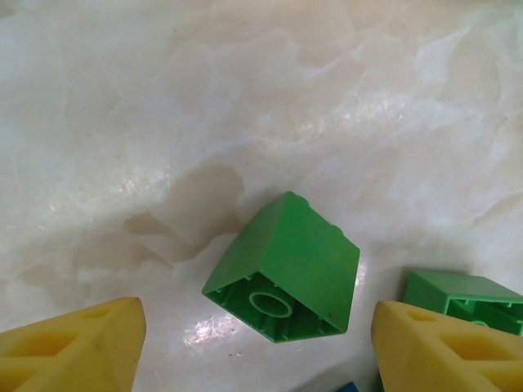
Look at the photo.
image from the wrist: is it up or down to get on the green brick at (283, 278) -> Up.
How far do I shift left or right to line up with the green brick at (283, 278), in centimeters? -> 0.6 cm right.
